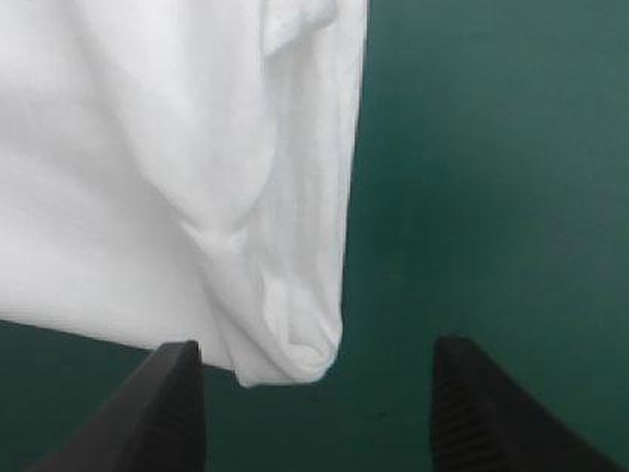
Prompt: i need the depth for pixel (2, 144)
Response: 20.1 centimeters

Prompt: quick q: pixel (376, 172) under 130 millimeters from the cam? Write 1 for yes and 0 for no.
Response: 0

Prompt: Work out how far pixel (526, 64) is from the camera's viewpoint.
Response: 19.5 centimeters

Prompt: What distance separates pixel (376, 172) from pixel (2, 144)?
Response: 10.2 centimeters

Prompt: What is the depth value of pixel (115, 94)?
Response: 18.1 centimeters

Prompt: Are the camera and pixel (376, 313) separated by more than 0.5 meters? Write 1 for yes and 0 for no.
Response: 0

